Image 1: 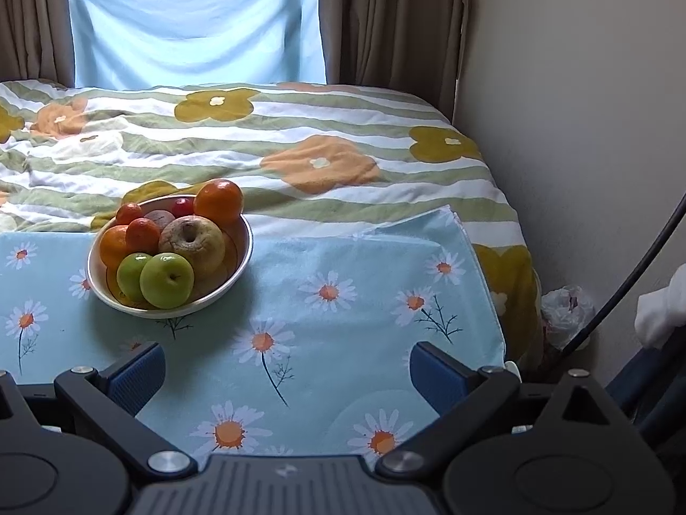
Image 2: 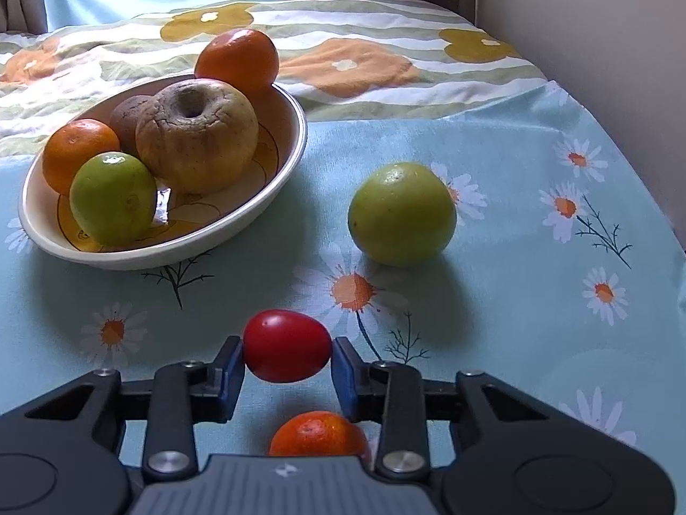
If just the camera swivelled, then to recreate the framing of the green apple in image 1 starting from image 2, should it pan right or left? Right.
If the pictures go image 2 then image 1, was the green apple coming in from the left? No.
